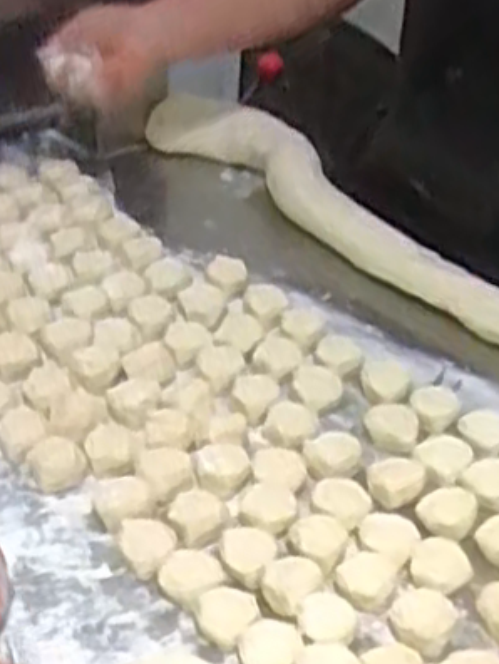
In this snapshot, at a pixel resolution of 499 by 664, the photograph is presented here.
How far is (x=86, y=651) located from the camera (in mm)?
696

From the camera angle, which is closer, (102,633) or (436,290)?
(102,633)

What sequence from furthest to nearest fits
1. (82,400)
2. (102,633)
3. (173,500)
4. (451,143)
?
(451,143)
(82,400)
(173,500)
(102,633)

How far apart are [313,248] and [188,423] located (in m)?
0.33

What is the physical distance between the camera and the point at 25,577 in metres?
0.74

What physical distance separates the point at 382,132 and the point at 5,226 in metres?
0.38

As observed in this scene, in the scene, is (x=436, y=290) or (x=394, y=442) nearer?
(x=394, y=442)

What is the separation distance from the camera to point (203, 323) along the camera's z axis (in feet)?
3.18

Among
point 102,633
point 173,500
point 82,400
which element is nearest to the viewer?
point 102,633

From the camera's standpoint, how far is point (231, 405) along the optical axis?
876 millimetres

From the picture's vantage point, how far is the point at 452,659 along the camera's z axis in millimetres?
676

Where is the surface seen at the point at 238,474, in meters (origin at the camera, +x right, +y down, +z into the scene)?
(-0.008, 0.105, 0.809)

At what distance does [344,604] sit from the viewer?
2.376 ft

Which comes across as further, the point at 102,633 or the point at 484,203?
the point at 484,203

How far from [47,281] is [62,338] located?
0.348 ft

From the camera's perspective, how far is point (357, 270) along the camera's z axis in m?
1.14

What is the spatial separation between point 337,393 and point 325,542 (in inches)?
7.13

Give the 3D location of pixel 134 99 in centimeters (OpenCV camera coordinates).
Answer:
(-12.0, -24.1, 120.0)

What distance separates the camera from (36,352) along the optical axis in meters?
0.91

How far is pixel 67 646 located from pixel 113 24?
0.68 m

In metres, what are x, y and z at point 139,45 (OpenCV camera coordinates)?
(-0.112, -0.289, 1.173)

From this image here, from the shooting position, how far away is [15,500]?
31.59 inches

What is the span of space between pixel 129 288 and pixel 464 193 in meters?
0.33
